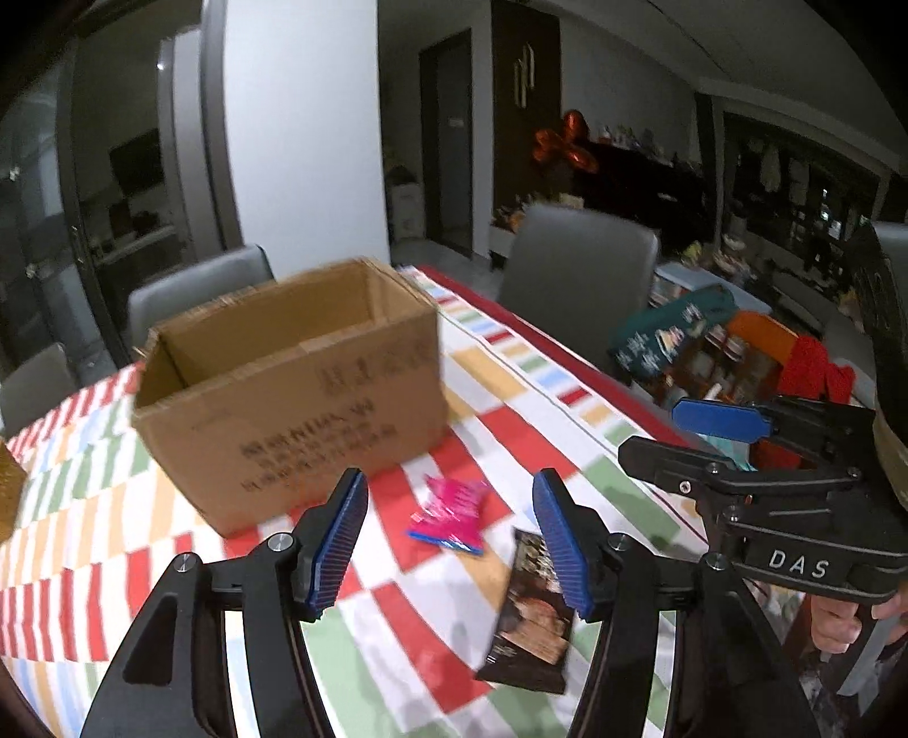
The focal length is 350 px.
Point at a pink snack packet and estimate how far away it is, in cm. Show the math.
Pixel: (449, 511)
Endpoints: (419, 510), (481, 518)
Apparent size = sqrt((481 - 419)^2 + (518 - 510)^2) = 63 px
Physical size ≈ 4.7 cm
Depth = focal length * physical size / apparent size = 350 * 4.7 / 63 = 26.1 cm
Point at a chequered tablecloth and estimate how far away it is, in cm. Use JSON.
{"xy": [511, 432], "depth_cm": 35.0}
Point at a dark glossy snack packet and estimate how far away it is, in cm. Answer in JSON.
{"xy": [534, 619], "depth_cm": 19.1}
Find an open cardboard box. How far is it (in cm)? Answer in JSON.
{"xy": [290, 386], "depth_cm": 20.6}
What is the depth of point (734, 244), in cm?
165.7
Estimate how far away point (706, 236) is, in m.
3.126
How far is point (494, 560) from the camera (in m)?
0.245
